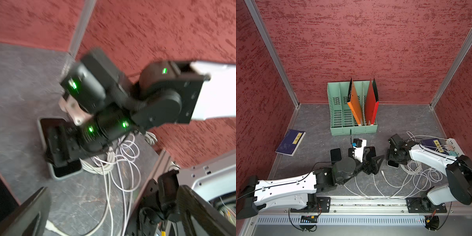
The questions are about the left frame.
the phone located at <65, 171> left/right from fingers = 11 centimetres left
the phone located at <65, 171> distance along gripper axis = 14 centimetres
